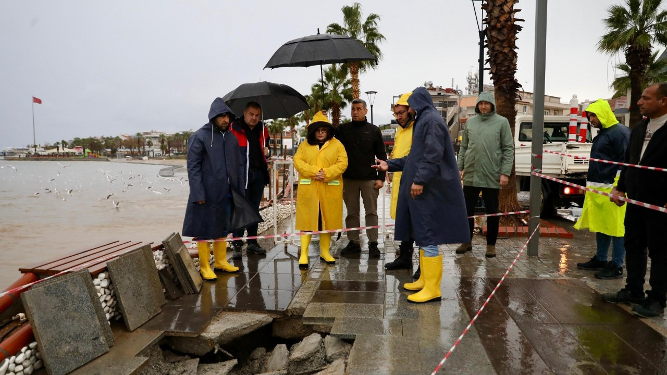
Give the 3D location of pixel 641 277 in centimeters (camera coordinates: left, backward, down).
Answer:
(-263, -349, 77)

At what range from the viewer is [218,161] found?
432cm

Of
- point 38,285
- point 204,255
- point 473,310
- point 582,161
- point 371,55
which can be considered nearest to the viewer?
point 38,285

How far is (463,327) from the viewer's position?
3.03m

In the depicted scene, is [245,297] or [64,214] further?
[64,214]

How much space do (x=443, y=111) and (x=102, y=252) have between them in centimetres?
6771

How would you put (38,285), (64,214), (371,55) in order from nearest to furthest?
(38,285) < (371,55) < (64,214)

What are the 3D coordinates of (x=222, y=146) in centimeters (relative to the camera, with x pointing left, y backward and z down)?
(119, -438, -44)

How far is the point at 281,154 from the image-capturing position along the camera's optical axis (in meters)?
74.0

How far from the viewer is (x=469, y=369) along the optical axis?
7.95ft

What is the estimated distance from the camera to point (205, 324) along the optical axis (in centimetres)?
325

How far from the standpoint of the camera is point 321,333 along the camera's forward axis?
130 inches

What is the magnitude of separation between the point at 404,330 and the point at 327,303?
33.5 inches

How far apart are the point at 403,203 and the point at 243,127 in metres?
2.43

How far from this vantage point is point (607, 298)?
3.61m

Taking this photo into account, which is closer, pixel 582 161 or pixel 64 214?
pixel 582 161

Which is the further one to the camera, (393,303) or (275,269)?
(275,269)

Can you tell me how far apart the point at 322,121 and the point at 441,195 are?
178 cm

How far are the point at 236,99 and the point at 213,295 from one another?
2.97 meters

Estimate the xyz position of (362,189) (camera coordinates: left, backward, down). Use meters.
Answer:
(-0.38, -5.34, 0.03)

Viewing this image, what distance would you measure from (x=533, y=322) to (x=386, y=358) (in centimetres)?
136

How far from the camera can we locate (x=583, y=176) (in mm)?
7836

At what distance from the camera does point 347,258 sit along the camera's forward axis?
5281mm
